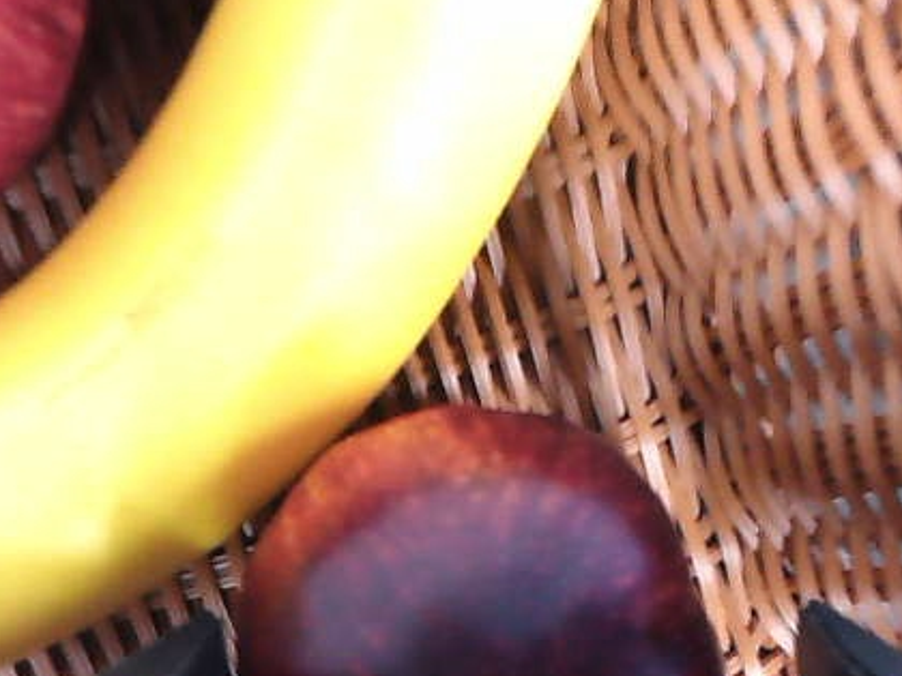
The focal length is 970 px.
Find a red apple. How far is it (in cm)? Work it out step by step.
Location: (482, 668)
Edge pixels: (241, 660), (720, 660)
Size in the image = 720 - 241 = 479 px
True size ≈ 5.3 cm
Distance = focal length · true size / size in the image = 970 · 5.3 / 479 = 10.7 cm
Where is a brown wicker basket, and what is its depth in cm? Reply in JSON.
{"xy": [782, 260], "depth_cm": 13.8}
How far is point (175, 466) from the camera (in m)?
0.119
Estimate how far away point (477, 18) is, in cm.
10.9
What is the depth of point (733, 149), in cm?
14.0
